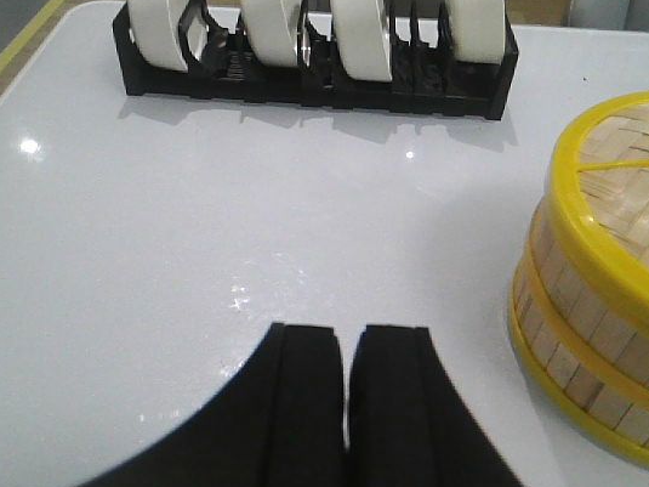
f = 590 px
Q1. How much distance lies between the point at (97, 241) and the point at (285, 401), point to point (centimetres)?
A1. That's roughly 44.4 centimetres.

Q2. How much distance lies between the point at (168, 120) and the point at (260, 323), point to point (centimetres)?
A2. That's roughly 27.8 centimetres.

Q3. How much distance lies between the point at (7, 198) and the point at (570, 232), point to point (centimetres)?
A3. That's roughly 45.7 centimetres.

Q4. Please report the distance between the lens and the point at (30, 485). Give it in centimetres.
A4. It's roughly 35.9 centimetres from the lens.

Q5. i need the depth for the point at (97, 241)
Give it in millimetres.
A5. Around 497 millimetres.

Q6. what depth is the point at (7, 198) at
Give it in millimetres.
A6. Depth: 528 millimetres.

